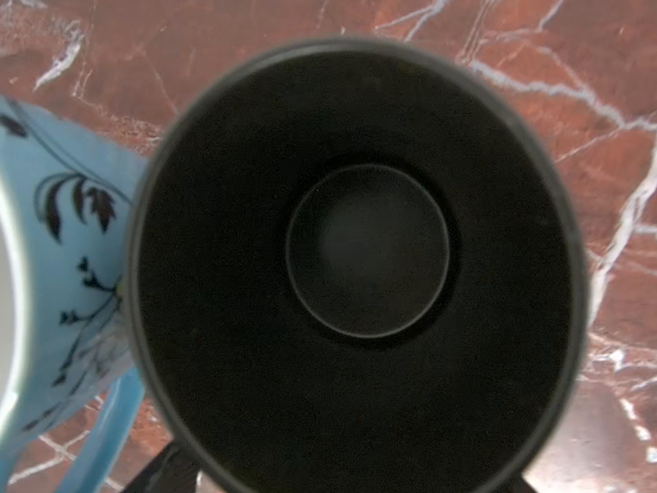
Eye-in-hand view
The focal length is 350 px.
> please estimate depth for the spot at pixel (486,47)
~14.2 cm
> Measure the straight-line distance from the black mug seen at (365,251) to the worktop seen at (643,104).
~11.7 cm
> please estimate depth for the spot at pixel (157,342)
~7.0 cm
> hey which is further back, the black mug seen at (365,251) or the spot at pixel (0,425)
the black mug seen at (365,251)
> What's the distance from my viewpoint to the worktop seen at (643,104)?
~13.4 cm
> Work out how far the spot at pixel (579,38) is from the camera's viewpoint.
~13.6 cm
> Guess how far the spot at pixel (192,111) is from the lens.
~6.4 cm
